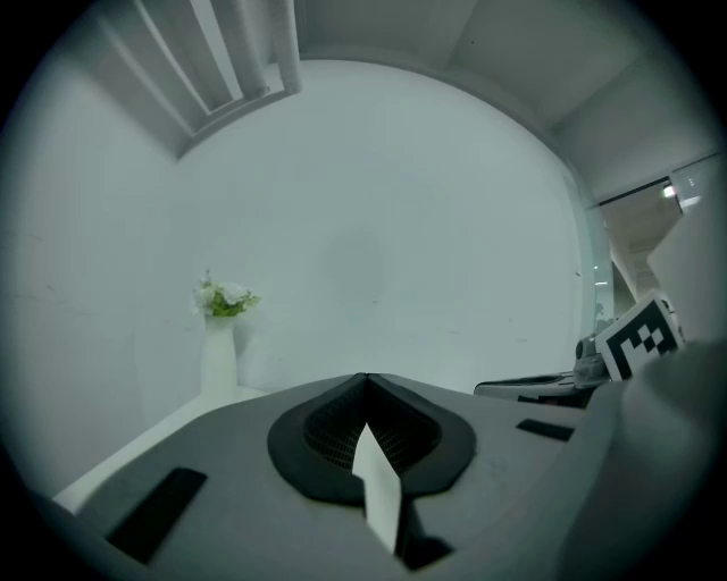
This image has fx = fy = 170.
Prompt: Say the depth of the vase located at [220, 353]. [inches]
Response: 12.0 in or so.

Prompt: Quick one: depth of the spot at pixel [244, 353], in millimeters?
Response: Roughly 441 mm from the viewpoint.

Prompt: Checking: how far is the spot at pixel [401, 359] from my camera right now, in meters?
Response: That's 0.494 m.

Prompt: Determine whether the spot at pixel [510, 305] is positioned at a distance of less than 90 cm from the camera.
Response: Yes

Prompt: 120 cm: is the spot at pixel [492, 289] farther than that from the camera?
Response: No

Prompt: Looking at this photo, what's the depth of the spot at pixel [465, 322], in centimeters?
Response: I'd estimate 52.9 cm.

